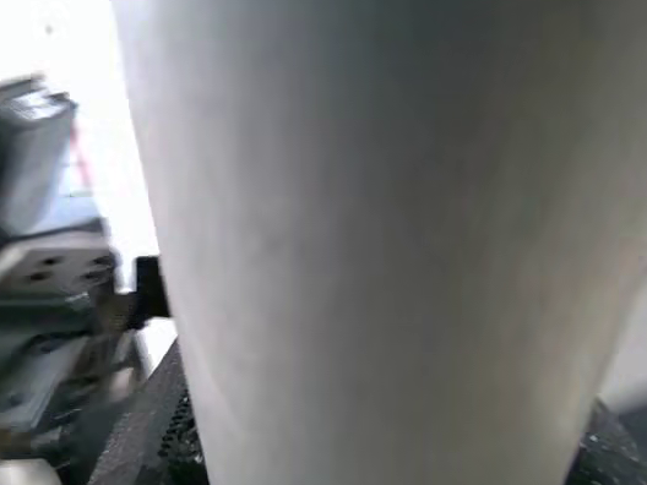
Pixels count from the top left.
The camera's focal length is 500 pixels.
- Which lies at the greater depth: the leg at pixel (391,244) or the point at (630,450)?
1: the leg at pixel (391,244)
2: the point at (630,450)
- 2: the point at (630,450)
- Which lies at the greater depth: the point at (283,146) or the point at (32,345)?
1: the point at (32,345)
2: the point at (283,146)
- 1: the point at (32,345)
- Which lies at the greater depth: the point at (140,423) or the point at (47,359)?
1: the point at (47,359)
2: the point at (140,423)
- 1: the point at (47,359)
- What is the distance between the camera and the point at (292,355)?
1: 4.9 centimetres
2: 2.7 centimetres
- 1: 4.9 centimetres
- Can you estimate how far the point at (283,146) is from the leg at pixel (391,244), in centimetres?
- 1.2 centimetres
